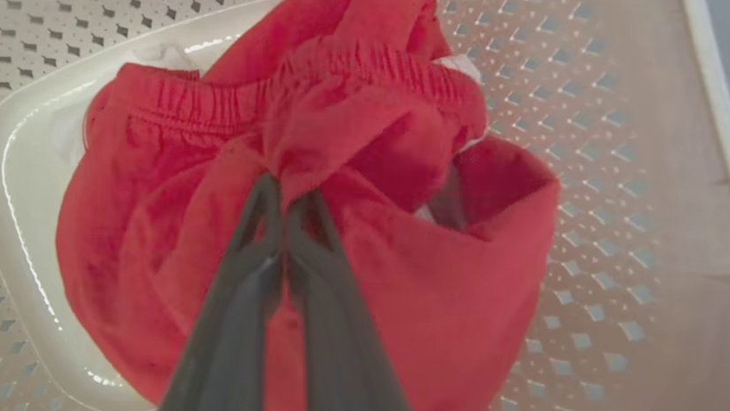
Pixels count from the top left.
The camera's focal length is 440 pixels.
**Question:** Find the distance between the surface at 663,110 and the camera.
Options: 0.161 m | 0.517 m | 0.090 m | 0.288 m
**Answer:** 0.161 m

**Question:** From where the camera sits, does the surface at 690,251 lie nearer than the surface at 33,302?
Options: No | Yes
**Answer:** Yes

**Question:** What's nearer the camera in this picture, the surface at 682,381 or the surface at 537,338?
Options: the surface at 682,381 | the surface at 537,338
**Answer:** the surface at 682,381

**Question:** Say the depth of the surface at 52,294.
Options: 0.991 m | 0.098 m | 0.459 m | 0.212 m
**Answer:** 0.212 m

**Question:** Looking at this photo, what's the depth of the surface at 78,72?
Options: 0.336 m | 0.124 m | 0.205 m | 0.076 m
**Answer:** 0.205 m

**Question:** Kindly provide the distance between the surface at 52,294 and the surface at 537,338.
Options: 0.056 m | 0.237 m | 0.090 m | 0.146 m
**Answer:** 0.237 m

